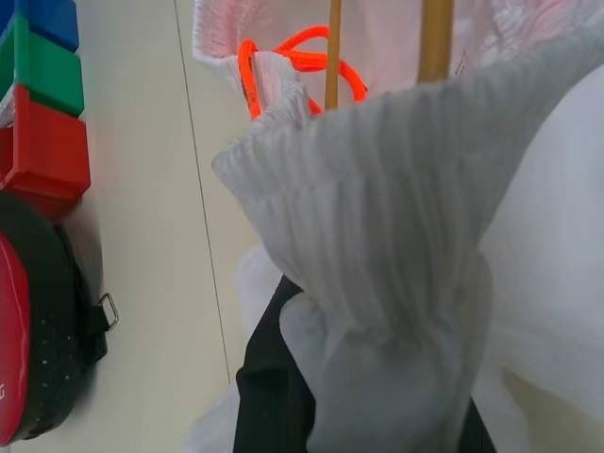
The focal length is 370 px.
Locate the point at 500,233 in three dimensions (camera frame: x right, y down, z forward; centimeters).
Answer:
(8.5, 0.2, 15.8)

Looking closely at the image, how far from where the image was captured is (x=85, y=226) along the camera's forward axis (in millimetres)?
410

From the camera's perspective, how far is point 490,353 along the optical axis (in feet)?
0.516

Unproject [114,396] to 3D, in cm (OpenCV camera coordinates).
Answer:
(-16.8, 15.2, 33.1)

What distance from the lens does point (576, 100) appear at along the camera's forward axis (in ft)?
0.473

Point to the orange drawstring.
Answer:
[302,56]

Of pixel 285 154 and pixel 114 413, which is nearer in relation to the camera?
pixel 285 154

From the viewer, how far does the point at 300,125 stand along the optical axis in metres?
0.069

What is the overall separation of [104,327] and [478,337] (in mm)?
358

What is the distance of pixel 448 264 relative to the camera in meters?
0.073

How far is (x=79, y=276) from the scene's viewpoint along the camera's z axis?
1.166 ft

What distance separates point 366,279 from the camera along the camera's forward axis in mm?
71

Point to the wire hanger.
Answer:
(433, 41)

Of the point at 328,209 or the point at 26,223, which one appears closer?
the point at 328,209

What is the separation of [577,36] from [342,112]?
0.047 meters

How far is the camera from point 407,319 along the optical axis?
0.073 m

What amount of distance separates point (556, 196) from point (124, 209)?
1.157 ft

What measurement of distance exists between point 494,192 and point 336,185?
1.24 inches

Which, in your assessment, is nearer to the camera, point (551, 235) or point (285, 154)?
point (285, 154)
